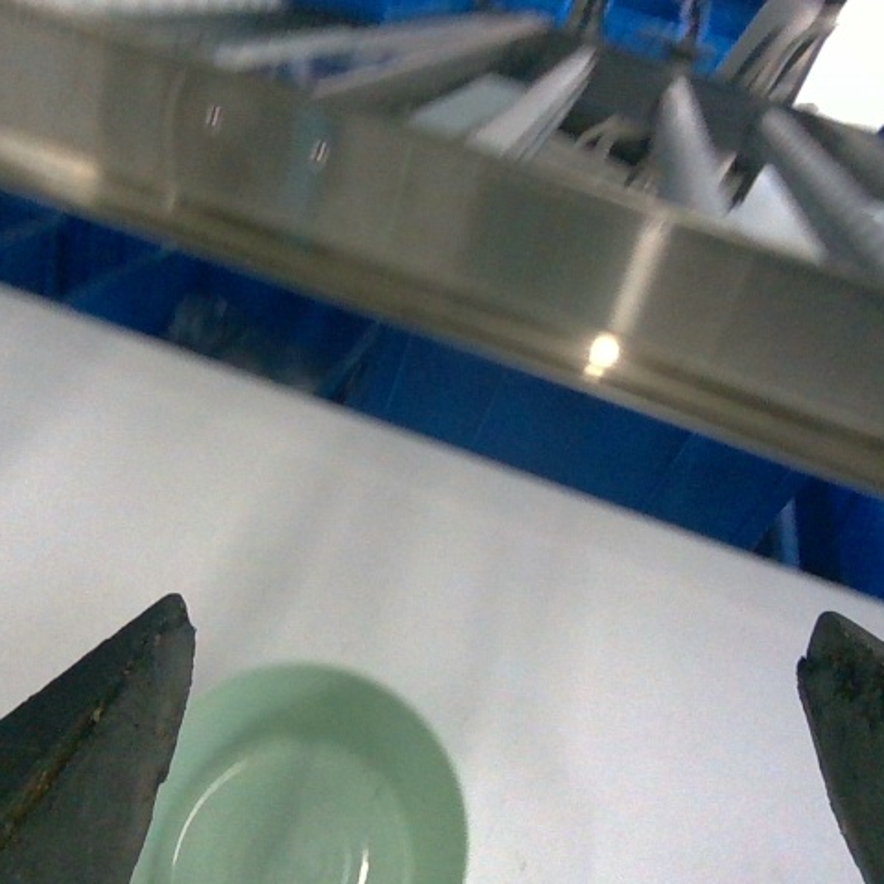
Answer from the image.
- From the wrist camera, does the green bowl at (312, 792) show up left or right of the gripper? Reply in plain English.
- In the photo, the green bowl at (312, 792) is found to the left of the gripper.
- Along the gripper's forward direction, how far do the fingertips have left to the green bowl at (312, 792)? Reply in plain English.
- Looking down the gripper's axis, the fingertips are behind the green bowl at (312, 792) by 108 millimeters.
